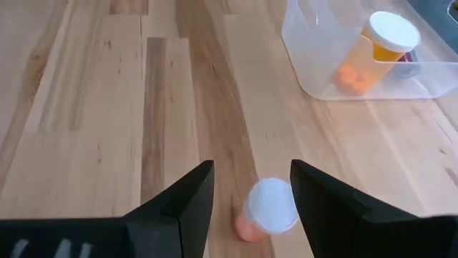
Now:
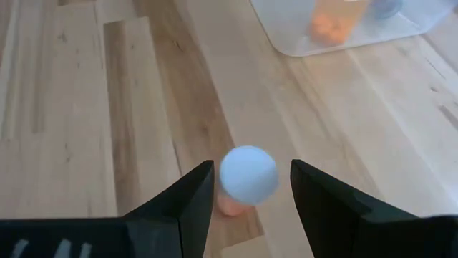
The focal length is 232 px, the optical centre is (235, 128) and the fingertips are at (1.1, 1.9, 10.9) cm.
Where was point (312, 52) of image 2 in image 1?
[335, 98]
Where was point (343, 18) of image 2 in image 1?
[367, 73]
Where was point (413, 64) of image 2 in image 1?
[424, 124]
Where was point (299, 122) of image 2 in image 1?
[318, 160]
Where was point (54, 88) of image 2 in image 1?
[94, 90]
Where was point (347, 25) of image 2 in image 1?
[369, 79]
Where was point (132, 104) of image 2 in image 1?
[165, 118]
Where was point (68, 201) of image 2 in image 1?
[93, 201]
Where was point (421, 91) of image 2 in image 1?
[430, 150]
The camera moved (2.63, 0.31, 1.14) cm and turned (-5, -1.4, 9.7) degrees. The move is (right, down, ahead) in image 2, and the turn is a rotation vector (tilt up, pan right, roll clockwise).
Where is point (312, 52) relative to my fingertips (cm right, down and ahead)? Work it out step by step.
Match in image 1: (335, 98)
Lens distortion: small
With the camera's turn undone = (335, 98) rotated by (5, 1.4, -9.7) degrees = (335, 59)
Disparity in x = 335 - 312 = 23 px
Pixels from centre = 335 - 235 = 100 px
Depth = (focal length * move right - pixels from centre * move ahead) / disparity = (232 * 2.63 - 100 * 1.14) / 23 = (610.16 - 114) / 23 = 496.16 / 23 = 21.6 cm
Right of the camera = (x - centre x) * depth / focal length = (312 - 235) * 21.6 / 232 = 7.2 cm
Down from the camera = (y - centre y) * depth / focal length = (52 - 128) * 21.6 / 232 = -7.1 cm
Offset = (right, down, depth) - fingertips = (7.2, -7.1, 21.6) - (1.1, 1.9, 10.9) = (6.1, -9.0, 10.7) cm
Between the fingers? no
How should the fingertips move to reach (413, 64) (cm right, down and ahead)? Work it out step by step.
Match in image 1: (424, 124)
Lens distortion: small
With the camera's turn undone = (424, 124) rotated by (5, 1.4, -9.7) degrees = (431, 70)
Disparity in x = 431 - 413 = 18 px
Pixels from centre = 431 - 235 = 196 px
Depth = (focal length * move right - pixels from centre * move ahead) / disparity = (232 * 2.63 - 196 * 1.14) / 18 = (610.16 - 223.44) / 18 = 386.72 / 18 = 21.5 cm
Right of the camera ~ 16.8 cm
Down from the camera ~ -6.1 cm
Offset = (right, down, depth) - fingertips = (16.8, -6.1, 21.5) - (1.1, 1.9, 10.9) = (15.7, -8.0, 10.6) cm
Between the fingers? no
